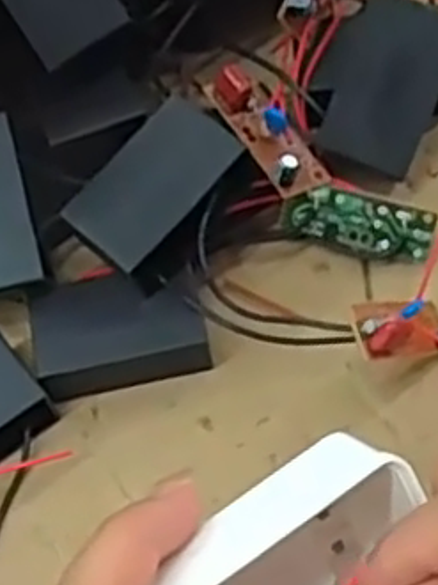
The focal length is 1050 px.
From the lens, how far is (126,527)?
21.8 cm

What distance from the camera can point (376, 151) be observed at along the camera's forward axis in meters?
0.316

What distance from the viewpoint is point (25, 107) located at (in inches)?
12.24

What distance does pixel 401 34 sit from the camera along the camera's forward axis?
312mm

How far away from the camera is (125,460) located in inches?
11.52

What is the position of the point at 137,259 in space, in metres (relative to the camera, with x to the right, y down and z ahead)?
(-0.021, -0.008, 0.286)

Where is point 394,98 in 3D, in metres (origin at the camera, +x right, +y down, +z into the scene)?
(0.051, -0.056, 0.314)

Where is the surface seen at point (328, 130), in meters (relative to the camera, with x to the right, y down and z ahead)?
(0.033, -0.047, 0.318)

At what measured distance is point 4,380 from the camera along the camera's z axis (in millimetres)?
290

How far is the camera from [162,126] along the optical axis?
29.9 centimetres

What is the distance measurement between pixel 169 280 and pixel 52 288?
3.5cm

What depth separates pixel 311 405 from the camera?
0.297 m

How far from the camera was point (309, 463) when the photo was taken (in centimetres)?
23.9

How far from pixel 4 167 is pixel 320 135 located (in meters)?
0.091

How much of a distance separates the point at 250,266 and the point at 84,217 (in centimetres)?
5.4
